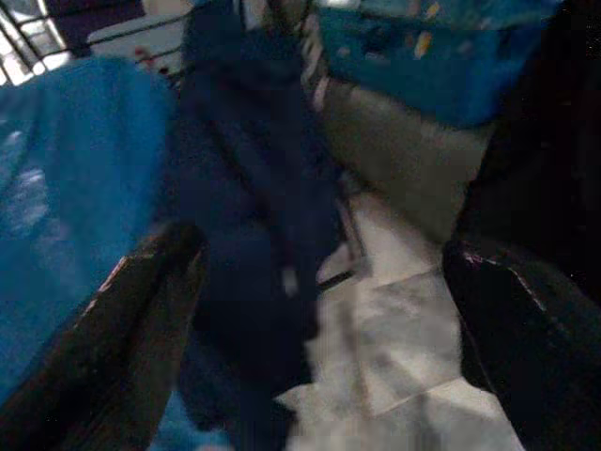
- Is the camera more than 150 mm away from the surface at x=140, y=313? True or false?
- False
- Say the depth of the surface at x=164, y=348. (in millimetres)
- Estimated at 74 mm.
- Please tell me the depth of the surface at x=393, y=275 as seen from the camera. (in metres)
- Roughly 0.821 m.
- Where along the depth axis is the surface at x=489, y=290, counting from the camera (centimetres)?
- I'd say 8.0 cm.
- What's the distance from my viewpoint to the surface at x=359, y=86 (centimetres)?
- Approximately 92.5 cm.
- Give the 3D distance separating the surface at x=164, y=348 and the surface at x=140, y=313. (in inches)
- 0.5 in
